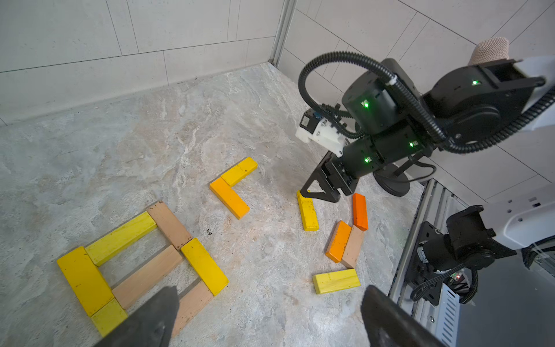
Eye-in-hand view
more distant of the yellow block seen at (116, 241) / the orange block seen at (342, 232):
orange block
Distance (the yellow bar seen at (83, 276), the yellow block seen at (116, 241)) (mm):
51
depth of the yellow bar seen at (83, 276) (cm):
26
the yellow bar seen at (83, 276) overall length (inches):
3
